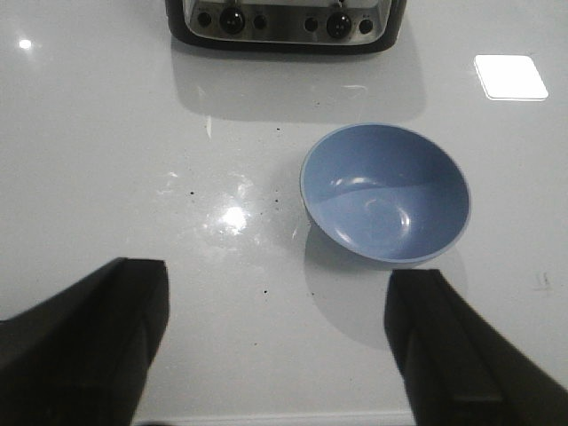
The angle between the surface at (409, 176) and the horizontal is 60 deg.
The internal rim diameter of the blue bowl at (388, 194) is 13 cm.
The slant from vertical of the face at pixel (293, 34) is 20 deg.
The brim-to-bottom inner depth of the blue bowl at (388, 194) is 5 cm.
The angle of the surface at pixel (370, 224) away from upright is 89 deg.
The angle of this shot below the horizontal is 58 deg.
